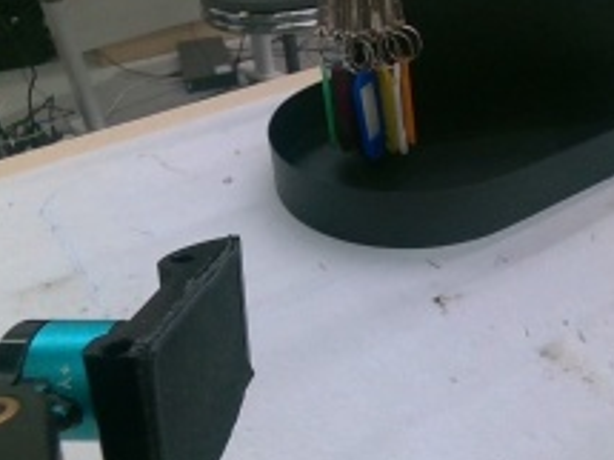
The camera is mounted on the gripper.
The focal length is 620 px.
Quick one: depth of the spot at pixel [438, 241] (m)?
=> 0.286 meters
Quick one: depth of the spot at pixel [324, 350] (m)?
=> 0.242 meters
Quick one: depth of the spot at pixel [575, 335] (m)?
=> 0.229 meters
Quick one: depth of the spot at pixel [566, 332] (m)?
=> 0.231 meters
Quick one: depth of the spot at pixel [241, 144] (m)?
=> 0.401 meters
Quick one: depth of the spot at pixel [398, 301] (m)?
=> 0.260 meters
